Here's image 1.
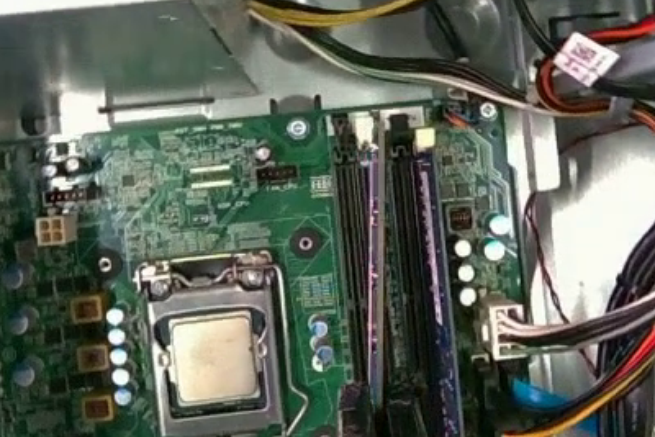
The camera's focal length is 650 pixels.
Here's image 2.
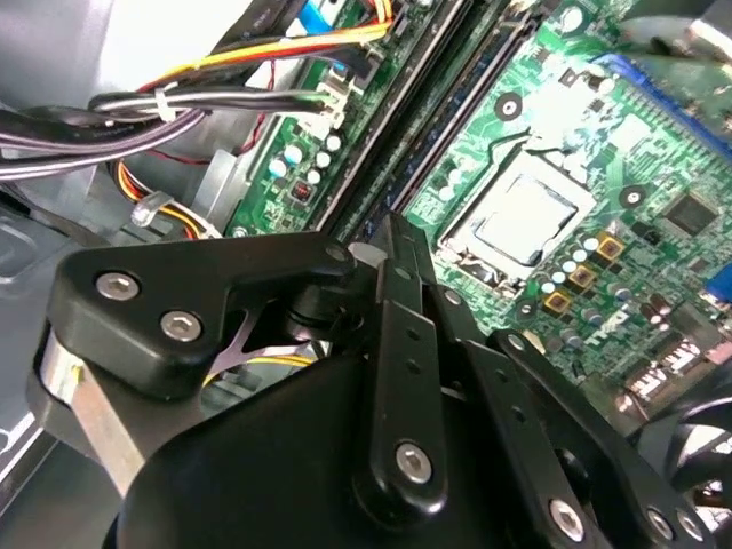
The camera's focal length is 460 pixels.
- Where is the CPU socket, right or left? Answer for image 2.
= right
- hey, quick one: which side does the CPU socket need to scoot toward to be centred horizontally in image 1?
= right
